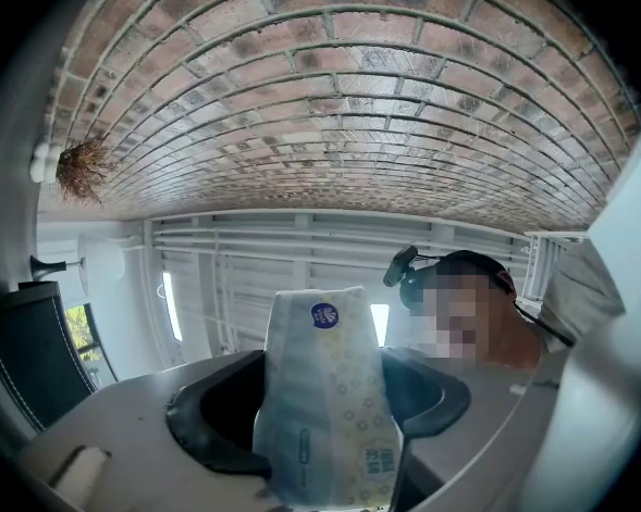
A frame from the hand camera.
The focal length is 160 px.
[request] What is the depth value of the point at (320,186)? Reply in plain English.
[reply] About 88.6 cm.
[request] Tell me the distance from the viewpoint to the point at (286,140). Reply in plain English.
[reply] Around 43.9 cm.
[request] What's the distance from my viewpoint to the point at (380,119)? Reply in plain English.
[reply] 31.4 cm.
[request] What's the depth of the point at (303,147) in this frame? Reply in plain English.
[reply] About 47.7 cm from the camera.
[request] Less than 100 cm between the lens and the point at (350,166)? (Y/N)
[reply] Y
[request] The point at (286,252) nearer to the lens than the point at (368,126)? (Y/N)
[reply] N
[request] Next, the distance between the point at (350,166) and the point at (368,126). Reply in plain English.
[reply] Looks like 25.6 cm.
